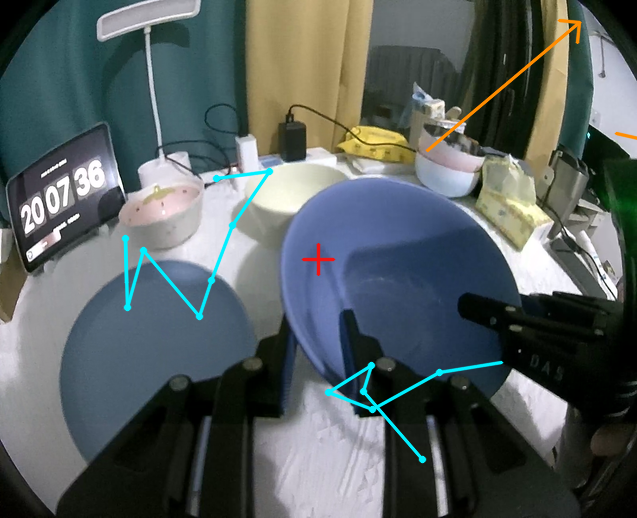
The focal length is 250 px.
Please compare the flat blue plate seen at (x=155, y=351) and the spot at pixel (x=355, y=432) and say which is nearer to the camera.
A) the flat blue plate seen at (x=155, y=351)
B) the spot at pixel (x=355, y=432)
B
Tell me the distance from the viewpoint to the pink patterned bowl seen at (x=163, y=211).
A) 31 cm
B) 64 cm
A
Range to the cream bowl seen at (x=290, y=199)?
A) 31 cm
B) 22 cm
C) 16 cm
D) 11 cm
A
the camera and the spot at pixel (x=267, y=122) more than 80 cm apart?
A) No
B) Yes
A
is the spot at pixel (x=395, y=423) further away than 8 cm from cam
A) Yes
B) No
B
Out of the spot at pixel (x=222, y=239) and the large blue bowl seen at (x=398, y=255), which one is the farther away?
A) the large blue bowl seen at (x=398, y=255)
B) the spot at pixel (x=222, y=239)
B
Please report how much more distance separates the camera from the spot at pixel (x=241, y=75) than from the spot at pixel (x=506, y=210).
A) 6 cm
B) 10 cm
A
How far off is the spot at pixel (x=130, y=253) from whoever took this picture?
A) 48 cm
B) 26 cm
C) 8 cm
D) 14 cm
B
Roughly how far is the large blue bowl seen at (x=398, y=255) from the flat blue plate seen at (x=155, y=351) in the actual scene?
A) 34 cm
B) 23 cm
B
